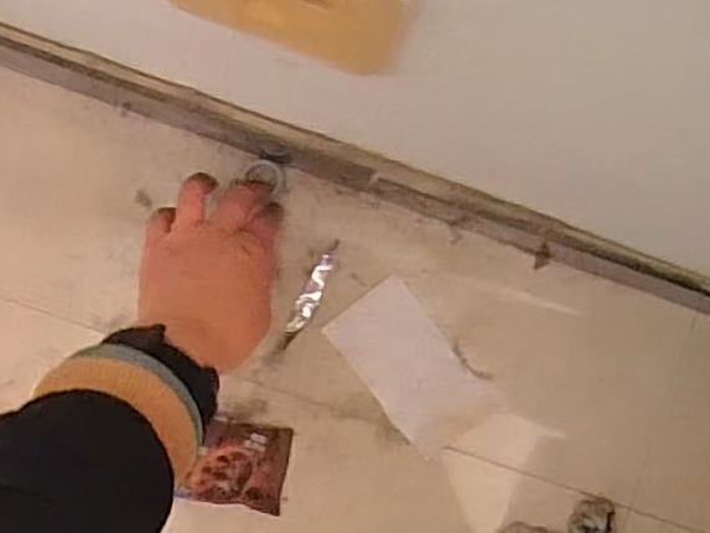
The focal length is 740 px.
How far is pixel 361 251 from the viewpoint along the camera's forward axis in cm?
53.5

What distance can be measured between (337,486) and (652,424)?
0.243 meters

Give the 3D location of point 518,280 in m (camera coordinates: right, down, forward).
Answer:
(0.121, 0.011, 0.548)

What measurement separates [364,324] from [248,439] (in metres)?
0.117

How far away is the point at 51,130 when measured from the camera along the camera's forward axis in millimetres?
525

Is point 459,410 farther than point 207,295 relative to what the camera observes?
Yes

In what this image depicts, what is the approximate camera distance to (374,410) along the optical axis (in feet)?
1.760

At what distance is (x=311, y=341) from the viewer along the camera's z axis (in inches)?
21.00

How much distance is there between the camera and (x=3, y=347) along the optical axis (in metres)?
0.516

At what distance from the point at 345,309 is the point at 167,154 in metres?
0.169

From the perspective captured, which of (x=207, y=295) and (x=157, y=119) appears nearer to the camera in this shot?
(x=207, y=295)

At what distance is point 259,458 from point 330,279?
0.136m

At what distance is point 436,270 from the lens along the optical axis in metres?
0.538

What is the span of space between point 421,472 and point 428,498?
0.87 inches

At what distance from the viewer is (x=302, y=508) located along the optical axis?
0.536 metres

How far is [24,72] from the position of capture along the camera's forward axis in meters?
0.520

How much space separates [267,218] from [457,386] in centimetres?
18.8

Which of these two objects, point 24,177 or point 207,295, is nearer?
point 207,295

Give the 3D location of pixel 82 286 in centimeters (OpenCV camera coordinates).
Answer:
(-19.5, 1.5, 52.5)

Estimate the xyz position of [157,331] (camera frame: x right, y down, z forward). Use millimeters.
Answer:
(-93, 31, 347)

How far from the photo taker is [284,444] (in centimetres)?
53.3
